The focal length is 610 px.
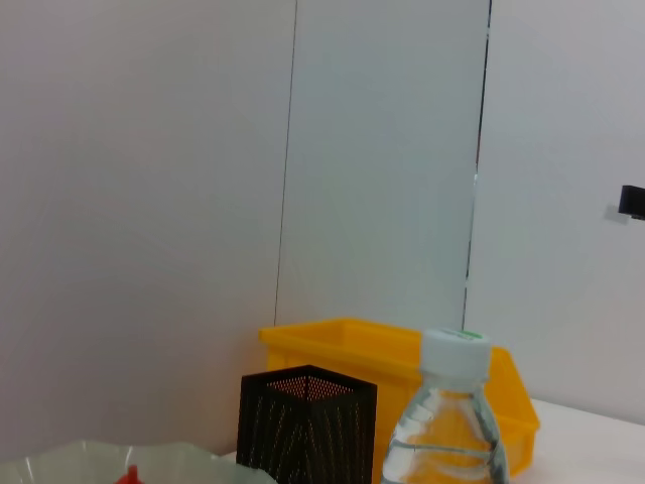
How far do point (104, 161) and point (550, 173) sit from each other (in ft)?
2.09

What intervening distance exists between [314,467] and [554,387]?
1.874 ft

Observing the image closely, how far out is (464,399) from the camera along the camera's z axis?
0.28 meters

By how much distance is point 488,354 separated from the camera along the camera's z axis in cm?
28.0

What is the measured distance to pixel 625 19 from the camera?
80.9 cm

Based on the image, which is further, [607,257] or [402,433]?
[607,257]

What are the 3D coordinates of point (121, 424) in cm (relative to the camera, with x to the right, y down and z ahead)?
(-15.5, 14.3, 49.3)

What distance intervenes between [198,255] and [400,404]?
0.21 metres

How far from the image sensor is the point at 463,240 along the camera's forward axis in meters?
0.93

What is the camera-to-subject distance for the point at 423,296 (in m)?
0.85

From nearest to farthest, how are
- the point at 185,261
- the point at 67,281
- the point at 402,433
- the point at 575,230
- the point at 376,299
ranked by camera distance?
1. the point at 402,433
2. the point at 67,281
3. the point at 185,261
4. the point at 376,299
5. the point at 575,230

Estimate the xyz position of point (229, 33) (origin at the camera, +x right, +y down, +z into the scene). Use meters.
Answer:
(-0.076, -0.186, 0.544)

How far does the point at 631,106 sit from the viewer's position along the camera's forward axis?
31.66 inches

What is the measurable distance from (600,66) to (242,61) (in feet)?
1.73

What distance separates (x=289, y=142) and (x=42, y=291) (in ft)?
0.92

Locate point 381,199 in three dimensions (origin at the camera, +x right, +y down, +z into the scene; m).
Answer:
(0.080, -0.055, 0.750)

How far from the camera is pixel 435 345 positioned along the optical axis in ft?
0.92

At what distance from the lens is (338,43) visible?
2.174 feet

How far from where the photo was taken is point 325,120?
656 mm

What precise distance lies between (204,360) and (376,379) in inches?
6.36

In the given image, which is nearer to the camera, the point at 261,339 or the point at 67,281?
the point at 67,281

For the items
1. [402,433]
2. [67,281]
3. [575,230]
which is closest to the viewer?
[402,433]

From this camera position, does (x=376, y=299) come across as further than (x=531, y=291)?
No
